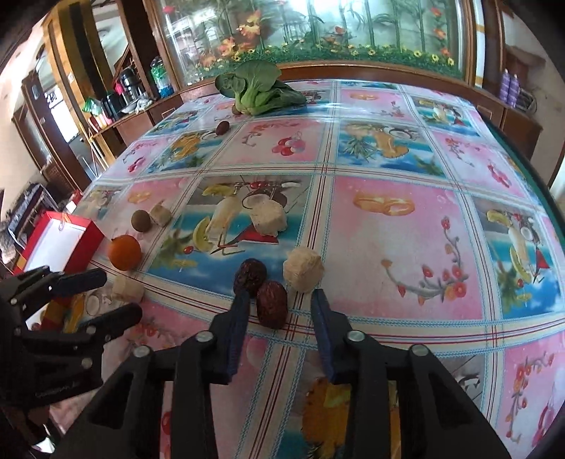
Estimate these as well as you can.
How far does the camera sit from the pale chunk near (303, 269)? [centimeters] Just the number. 12.0
Check which of the point at (135, 321) and the point at (227, 102) is farther from the camera. point at (227, 102)
Please verify whether the lens is less than 72 centimeters from the point at (181, 153). Yes
What distance separates the point at (345, 118) from the camera? [centimeters] Just the number. 27.9
Distance from the pale chunk near (303, 269) to the point at (227, 102)? [centimeters] Just the number. 47.5
